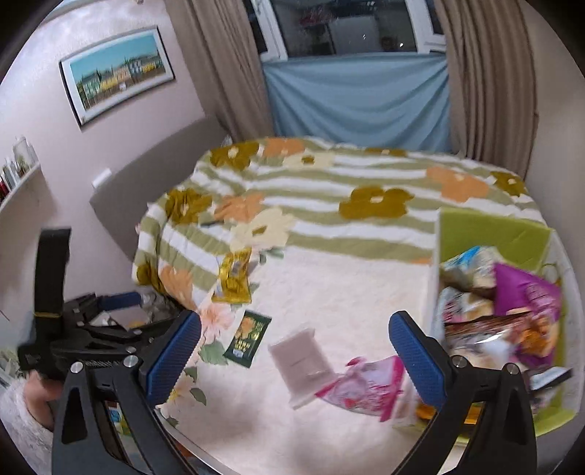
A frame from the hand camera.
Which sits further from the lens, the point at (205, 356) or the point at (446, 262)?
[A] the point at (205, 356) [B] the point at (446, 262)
[A] the point at (205, 356)
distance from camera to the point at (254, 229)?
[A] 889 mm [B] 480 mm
[A] 889 mm
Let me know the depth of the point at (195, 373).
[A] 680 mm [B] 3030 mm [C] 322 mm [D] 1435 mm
[C] 322 mm
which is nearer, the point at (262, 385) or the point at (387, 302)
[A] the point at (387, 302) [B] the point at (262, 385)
[B] the point at (262, 385)
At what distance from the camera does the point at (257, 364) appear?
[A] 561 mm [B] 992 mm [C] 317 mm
[C] 317 mm
